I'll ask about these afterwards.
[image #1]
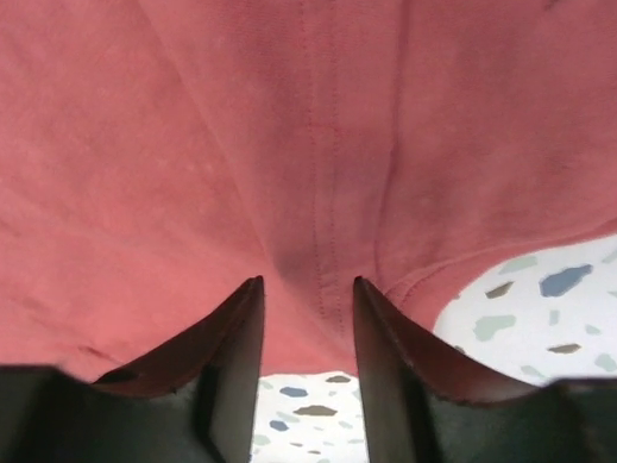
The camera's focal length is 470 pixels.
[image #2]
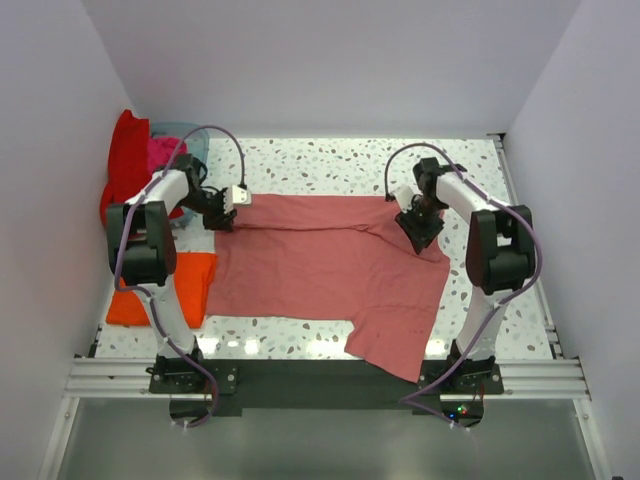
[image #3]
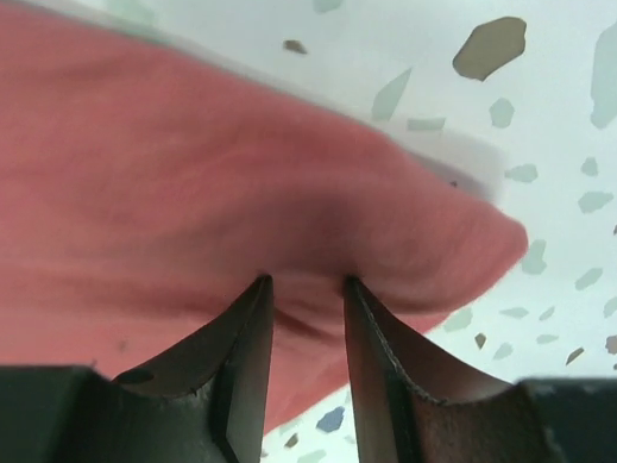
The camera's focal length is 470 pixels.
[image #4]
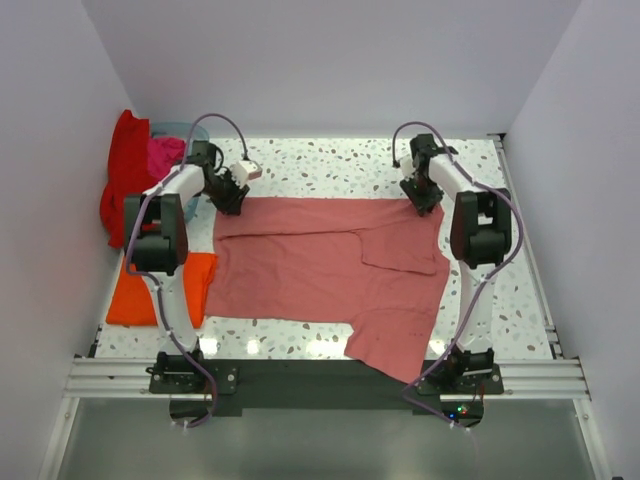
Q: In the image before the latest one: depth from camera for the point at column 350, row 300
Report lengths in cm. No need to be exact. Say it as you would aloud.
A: thirteen centimetres
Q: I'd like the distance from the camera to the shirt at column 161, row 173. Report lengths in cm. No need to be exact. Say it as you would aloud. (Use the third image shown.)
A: twelve centimetres
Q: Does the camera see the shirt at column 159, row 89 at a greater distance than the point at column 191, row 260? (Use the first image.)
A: no
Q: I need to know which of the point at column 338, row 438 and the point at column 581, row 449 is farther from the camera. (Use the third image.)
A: the point at column 338, row 438
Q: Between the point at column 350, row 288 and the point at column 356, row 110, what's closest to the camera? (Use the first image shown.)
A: the point at column 356, row 110
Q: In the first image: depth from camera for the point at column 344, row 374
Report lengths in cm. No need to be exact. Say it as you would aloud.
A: twenty-five centimetres
